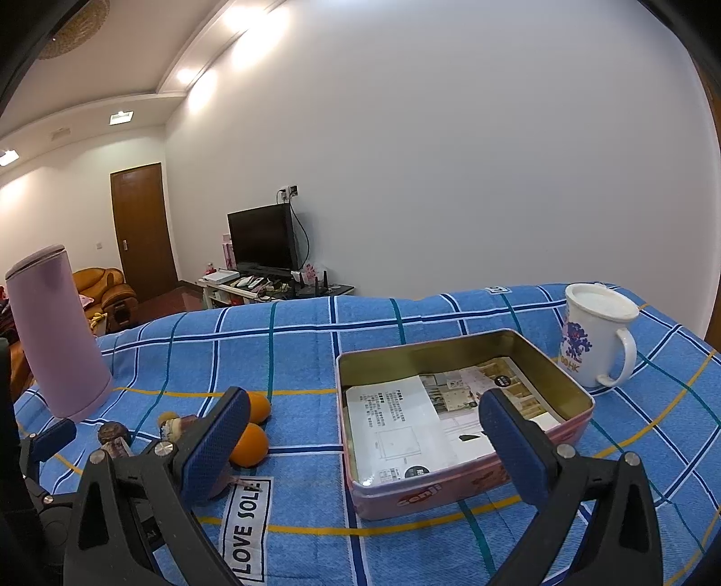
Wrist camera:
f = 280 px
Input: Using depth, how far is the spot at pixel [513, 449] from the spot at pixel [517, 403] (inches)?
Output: About 7.8 inches apart.
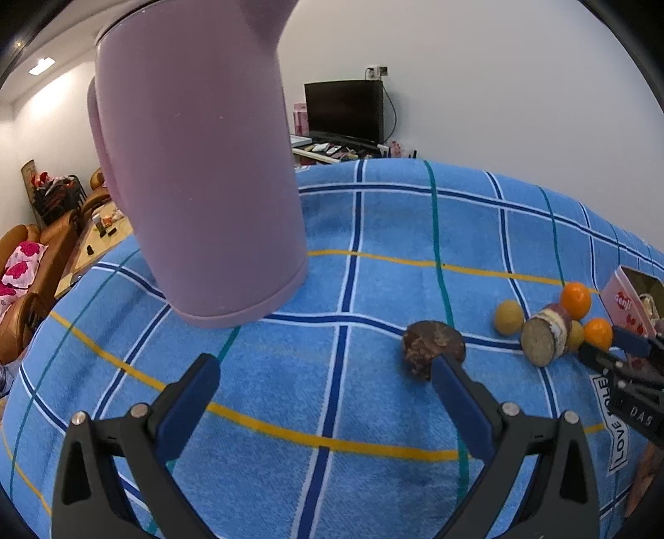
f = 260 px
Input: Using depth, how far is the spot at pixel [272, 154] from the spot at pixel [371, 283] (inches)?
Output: About 4.6 inches apart.
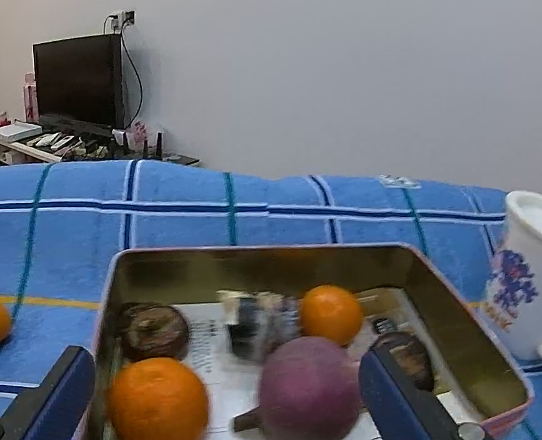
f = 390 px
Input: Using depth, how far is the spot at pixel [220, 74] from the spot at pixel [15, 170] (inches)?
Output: About 48.5 inches apart.
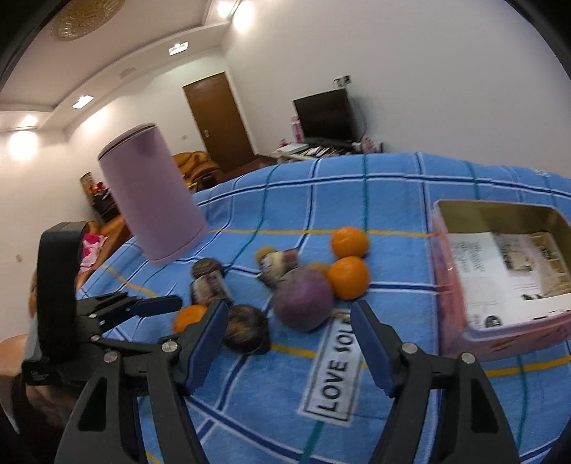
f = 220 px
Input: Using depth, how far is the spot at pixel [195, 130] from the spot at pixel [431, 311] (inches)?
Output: About 180.3 inches apart.
